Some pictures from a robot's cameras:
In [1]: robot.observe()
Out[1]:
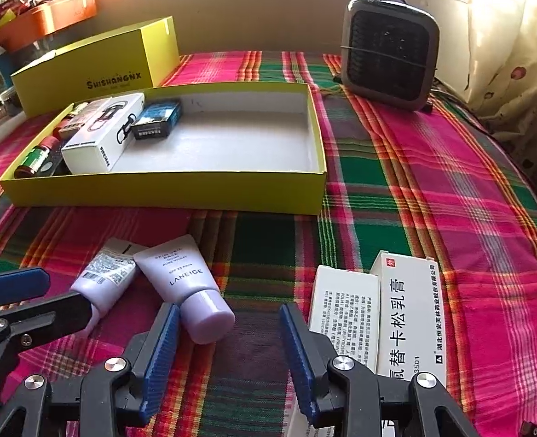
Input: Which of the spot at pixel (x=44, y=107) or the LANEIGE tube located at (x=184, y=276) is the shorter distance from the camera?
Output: LANEIGE tube located at (x=184, y=276)
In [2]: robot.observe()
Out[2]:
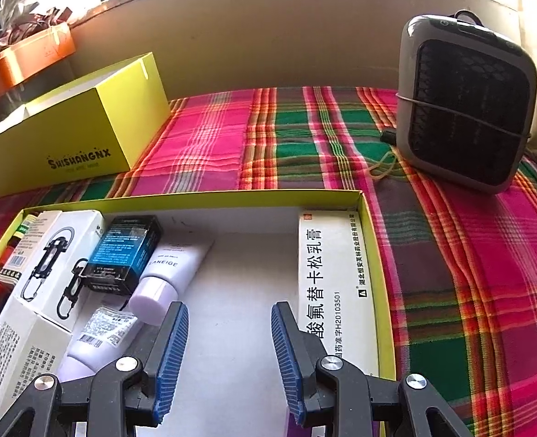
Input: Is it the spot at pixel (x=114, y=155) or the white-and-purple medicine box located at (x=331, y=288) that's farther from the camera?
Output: spot at pixel (x=114, y=155)
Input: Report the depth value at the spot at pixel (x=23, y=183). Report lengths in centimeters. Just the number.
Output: 26.8
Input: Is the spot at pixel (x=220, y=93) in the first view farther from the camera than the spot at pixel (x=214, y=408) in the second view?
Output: yes
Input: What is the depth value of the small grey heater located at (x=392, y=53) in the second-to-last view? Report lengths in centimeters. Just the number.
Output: 26.6
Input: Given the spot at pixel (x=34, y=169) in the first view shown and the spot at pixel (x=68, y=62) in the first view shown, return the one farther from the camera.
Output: spot at pixel (x=68, y=62) in the first view shown
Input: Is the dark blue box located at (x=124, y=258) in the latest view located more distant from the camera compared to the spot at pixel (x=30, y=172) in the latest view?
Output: no
